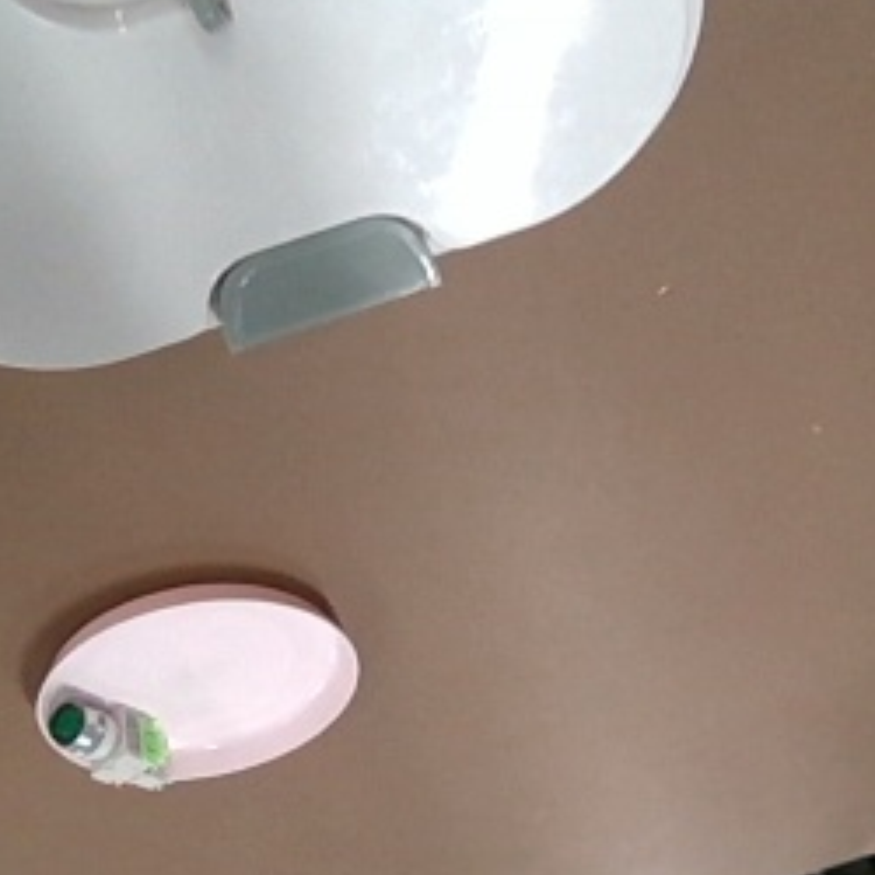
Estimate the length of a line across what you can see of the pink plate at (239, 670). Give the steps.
Physical span ≈ 17.6 cm
Edge pixels: (43, 682), (355, 682)
Span in the image = 355 - 43 = 312 px
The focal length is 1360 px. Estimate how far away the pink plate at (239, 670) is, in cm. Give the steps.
Distance = focal length * physical span / span in the image = 1360 * 17.6 / 312 = 76.7 cm
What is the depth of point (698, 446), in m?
0.745
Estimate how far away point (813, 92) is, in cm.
57.2
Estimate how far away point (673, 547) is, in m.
0.819
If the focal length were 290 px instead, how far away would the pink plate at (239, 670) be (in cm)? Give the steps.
Distance = focal length * physical span / span in the image = 290 * 17.6 / 312 = 16.4 cm
